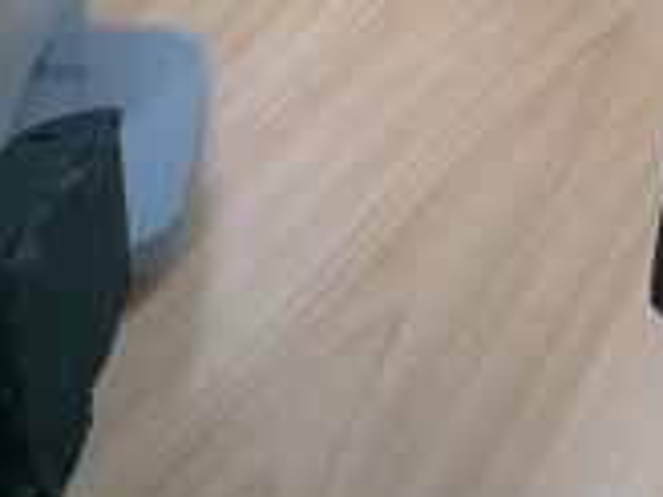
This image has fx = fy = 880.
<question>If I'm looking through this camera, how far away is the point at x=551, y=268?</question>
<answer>~216 mm</answer>
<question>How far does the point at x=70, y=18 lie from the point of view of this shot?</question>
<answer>~208 mm</answer>
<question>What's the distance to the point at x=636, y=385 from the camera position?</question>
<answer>~196 mm</answer>
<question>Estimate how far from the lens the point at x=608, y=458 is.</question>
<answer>~184 mm</answer>
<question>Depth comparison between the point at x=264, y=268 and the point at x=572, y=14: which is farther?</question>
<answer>The point at x=572, y=14</answer>
